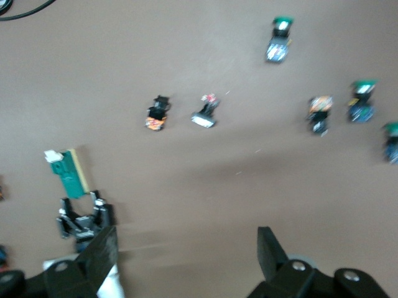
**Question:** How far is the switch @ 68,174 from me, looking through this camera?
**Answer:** The depth is 58.0 cm.

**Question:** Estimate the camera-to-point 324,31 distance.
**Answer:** That's 46.4 cm.

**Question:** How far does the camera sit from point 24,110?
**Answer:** 59.2 cm.

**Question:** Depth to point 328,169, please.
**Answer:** I'd estimate 52.3 cm.

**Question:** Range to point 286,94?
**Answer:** Point 286,94 sits about 50.0 cm away.

